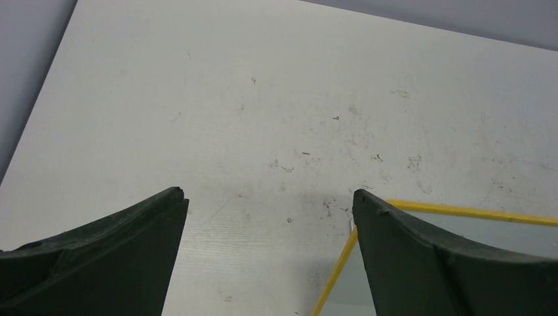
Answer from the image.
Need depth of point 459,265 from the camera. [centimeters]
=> 6.0
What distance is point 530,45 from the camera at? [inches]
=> 28.0
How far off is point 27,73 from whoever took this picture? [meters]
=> 0.398
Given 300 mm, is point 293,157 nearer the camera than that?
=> no
